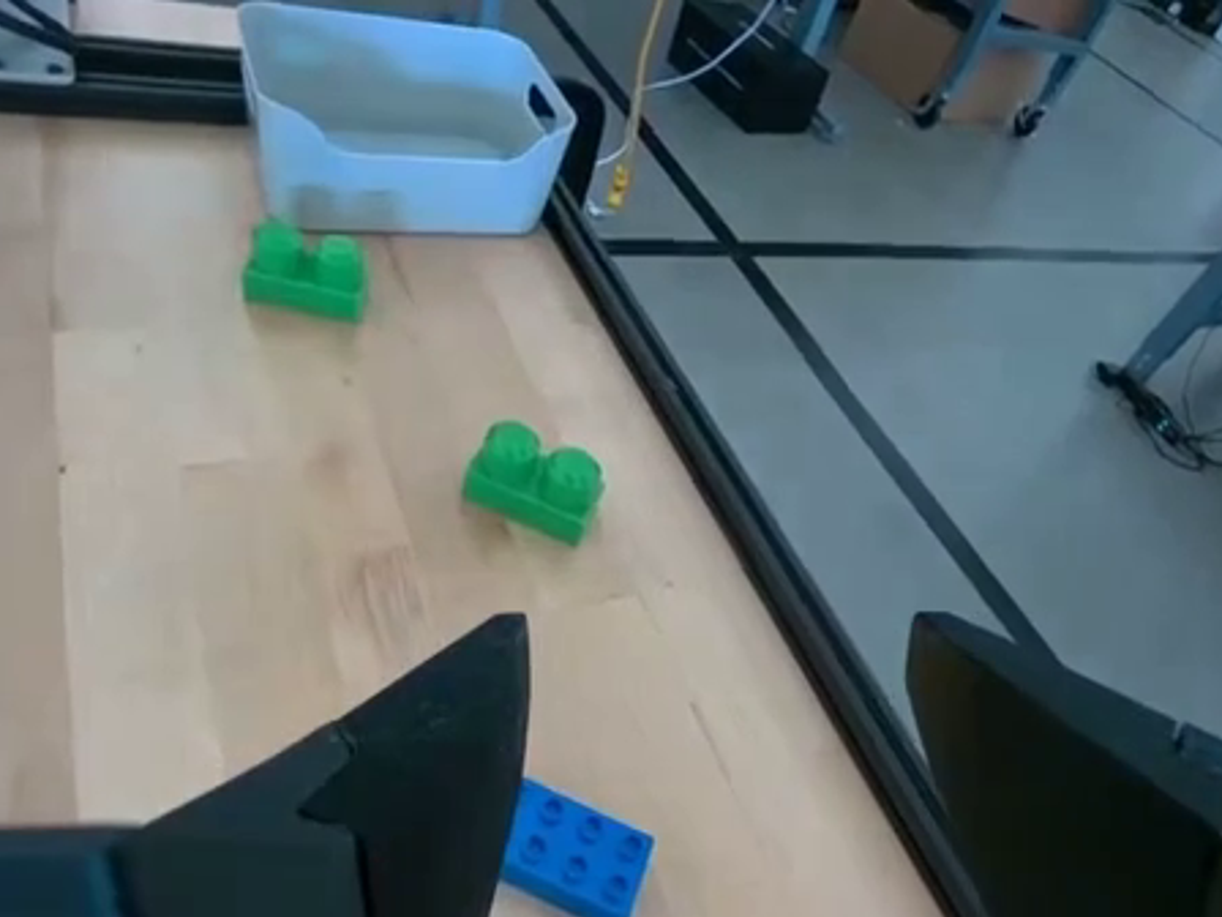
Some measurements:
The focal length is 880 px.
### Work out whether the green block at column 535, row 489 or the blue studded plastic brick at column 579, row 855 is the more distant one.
green block

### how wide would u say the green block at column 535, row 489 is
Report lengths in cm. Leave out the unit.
3.4

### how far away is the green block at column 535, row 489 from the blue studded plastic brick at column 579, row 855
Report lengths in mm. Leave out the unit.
176

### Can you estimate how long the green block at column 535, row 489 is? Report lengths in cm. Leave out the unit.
6.3

